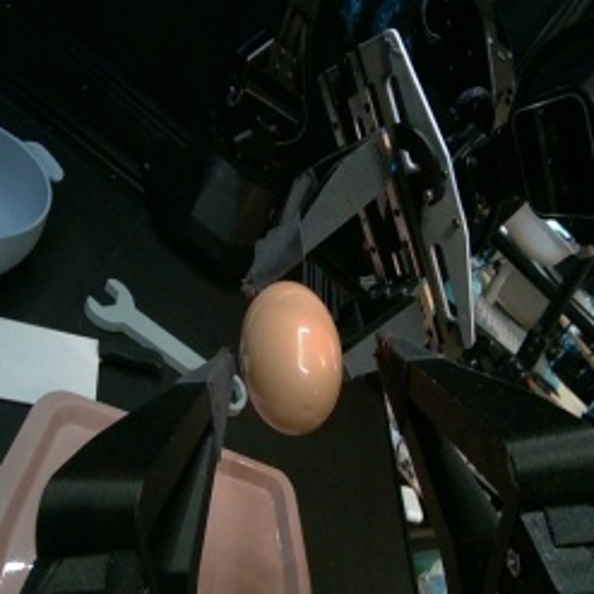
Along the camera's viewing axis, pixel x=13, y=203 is 30 cm out.
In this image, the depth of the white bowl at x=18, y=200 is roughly 30 cm.
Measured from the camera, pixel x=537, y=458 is 7 cm away.
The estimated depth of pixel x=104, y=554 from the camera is 7 cm.
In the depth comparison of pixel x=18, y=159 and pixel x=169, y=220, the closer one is pixel x=18, y=159.
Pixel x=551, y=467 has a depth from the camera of 7 cm.
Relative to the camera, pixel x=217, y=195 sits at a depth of 41 cm.
